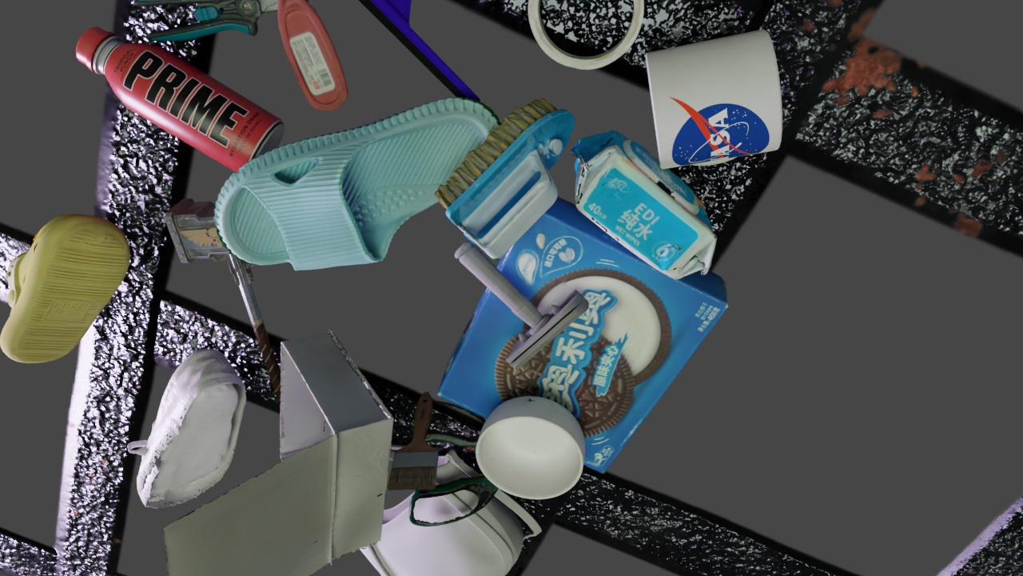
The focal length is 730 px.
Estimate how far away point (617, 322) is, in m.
0.686
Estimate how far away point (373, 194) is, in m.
0.604
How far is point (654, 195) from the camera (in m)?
0.588
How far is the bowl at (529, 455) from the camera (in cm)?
71.2
